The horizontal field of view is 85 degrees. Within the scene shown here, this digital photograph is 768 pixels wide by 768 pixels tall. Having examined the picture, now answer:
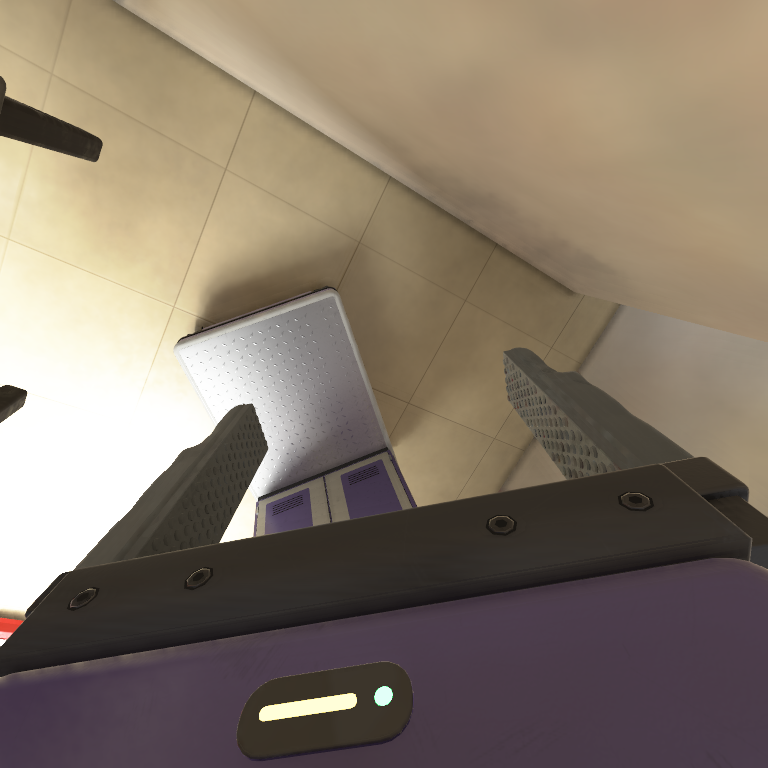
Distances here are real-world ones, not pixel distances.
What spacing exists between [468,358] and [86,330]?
1.32 meters

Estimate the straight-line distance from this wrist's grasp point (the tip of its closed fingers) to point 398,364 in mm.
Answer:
1410

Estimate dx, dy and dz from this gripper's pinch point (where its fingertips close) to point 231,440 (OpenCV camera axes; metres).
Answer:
(-0.056, 0.013, -0.028)

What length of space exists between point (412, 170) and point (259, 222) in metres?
0.50

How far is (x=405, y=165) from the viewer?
113.1 cm

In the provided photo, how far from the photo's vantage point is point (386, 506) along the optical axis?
120.3cm

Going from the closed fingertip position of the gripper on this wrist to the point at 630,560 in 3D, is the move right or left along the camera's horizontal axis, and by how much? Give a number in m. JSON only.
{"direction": "right", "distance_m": 0.034}

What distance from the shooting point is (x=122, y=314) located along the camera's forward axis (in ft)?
4.32

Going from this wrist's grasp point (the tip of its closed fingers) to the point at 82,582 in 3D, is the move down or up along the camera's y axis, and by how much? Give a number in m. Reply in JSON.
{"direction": "down", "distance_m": 0.028}

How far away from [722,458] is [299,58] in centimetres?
145.8

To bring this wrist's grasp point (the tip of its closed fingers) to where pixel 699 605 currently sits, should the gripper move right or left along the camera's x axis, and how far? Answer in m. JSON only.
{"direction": "right", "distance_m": 0.037}

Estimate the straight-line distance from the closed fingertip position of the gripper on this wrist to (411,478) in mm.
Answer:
1671

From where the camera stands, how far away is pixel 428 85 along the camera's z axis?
631mm

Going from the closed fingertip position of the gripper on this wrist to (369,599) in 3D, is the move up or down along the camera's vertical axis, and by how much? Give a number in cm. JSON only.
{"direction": "down", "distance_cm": 2.2}

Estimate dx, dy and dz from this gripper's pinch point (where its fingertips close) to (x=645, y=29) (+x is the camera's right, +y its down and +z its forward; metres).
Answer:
(0.219, -0.303, 0.161)

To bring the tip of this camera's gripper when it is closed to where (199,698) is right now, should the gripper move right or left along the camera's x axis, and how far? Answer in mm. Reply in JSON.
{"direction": "left", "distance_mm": 20}

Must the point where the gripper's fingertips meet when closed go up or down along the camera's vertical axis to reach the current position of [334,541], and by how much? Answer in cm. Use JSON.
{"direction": "down", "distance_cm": 1.9}

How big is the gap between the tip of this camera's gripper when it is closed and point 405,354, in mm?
1405

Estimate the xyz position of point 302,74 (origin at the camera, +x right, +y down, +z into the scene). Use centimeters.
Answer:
(-16.9, -64.2, 86.4)

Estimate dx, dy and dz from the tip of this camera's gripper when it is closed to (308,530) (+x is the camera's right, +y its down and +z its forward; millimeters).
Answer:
(-12, 18, -111)
